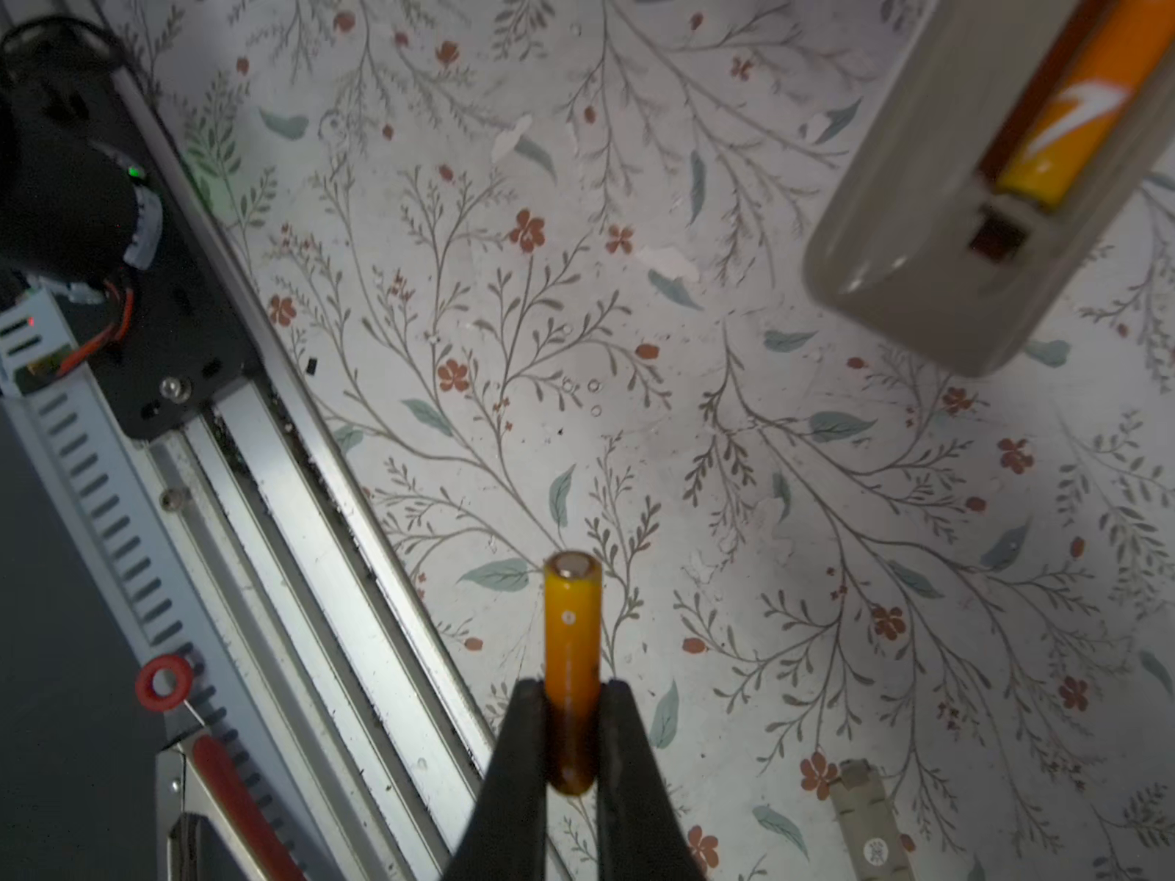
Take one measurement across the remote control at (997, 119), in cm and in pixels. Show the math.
True span ≈ 4.5 cm
Edge pixels: (908, 54), (1121, 209)
Span in the image = √((1121 - 908)² + (209 - 54)²) = 263 px
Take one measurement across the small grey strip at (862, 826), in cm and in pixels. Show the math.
True span ≈ 2.5 cm
Edge pixels: (841, 834), (894, 815)
Span in the image = √((894 - 841)² + (834 - 815)²) = 56 px
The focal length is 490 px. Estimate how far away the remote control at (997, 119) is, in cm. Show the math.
Distance from the camera = focal length · true span / span in the image = 490 · 4.5 / 263 = 8.4 cm
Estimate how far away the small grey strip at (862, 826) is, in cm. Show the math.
Distance from the camera = focal length · true span / span in the image = 490 · 2.5 / 56 = 21.9 cm
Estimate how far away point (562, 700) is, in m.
0.084
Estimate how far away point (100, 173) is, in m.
0.218
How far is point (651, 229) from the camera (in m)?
0.246
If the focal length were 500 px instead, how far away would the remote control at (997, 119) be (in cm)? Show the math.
Distance from the camera = focal length · true span / span in the image = 500 · 4.5 / 263 = 8.6 cm
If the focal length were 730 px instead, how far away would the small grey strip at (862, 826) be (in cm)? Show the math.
Distance from the camera = focal length · true span / span in the image = 730 · 2.5 / 56 = 32.6 cm
